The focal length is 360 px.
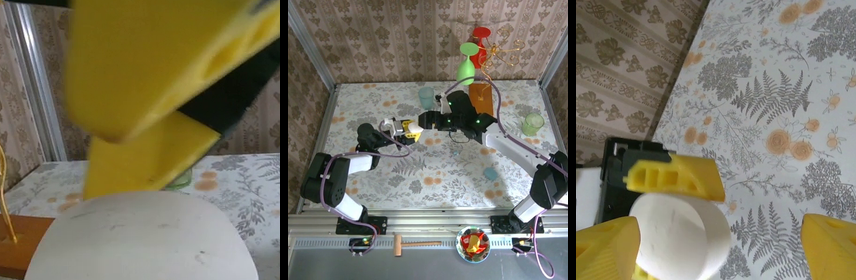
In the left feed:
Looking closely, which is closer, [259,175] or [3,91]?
[259,175]

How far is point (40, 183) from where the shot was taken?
74.3cm

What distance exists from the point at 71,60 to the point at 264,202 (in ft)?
1.701

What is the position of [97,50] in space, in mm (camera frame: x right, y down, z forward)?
(-8, -16, 66)

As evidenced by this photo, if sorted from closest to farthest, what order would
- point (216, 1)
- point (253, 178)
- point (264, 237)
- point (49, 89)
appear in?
1. point (216, 1)
2. point (264, 237)
3. point (253, 178)
4. point (49, 89)

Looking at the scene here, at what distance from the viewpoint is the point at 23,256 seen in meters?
0.468

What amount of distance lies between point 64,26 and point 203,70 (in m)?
0.785

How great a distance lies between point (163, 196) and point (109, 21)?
39 mm

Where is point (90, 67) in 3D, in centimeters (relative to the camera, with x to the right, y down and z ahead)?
(-0.9, -1.3, 6.7)

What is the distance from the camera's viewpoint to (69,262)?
0.204 feet

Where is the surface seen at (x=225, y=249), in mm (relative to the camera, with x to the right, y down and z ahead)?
(16, 20, 65)

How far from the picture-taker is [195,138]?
0.507 ft

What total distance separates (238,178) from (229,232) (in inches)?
22.59

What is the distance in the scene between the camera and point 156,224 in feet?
0.235

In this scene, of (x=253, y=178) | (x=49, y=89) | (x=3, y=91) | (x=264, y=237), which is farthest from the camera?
(x=49, y=89)

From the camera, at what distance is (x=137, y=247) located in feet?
0.213

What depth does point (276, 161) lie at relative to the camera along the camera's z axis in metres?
0.660

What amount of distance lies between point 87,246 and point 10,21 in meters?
0.821

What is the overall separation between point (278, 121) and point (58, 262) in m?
0.735

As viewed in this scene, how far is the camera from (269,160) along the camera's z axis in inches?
26.52

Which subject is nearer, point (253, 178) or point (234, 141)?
point (253, 178)

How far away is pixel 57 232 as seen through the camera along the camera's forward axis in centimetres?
7.2

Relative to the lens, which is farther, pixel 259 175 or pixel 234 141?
pixel 234 141
